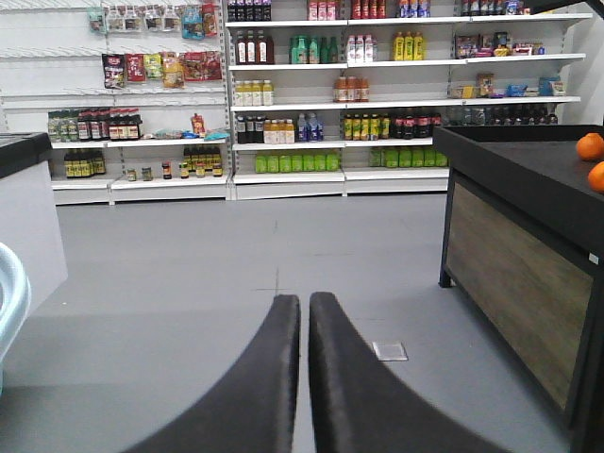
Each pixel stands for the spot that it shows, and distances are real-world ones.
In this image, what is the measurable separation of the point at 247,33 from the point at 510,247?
2735mm

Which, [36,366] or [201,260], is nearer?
[36,366]

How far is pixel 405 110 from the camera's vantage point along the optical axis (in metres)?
3.828

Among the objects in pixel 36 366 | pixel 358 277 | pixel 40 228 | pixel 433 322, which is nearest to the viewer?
pixel 40 228

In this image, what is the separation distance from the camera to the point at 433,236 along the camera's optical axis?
2850 mm

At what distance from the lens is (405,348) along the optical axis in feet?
5.740

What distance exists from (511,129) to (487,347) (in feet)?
3.008

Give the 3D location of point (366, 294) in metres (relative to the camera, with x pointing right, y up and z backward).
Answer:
(0.314, -0.386, -2.157)

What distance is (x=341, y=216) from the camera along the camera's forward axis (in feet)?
10.691

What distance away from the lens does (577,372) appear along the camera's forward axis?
117.1cm

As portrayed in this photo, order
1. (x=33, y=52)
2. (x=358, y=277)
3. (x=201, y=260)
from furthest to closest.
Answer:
(x=33, y=52), (x=201, y=260), (x=358, y=277)

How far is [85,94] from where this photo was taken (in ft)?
12.351

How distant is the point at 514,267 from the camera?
148.3 cm

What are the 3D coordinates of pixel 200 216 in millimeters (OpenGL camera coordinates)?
(-699, -35, -3327)

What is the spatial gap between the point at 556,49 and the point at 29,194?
12.849 feet

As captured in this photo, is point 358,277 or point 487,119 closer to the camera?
point 358,277

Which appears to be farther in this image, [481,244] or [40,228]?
[481,244]

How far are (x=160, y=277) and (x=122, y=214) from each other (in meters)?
1.219

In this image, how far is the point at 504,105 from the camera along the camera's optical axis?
374.4cm

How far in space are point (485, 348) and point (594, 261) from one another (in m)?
0.746

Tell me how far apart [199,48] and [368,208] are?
72.57 inches

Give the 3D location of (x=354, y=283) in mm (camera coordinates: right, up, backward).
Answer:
(272, -352, -2274)

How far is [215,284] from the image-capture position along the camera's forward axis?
229.4 centimetres
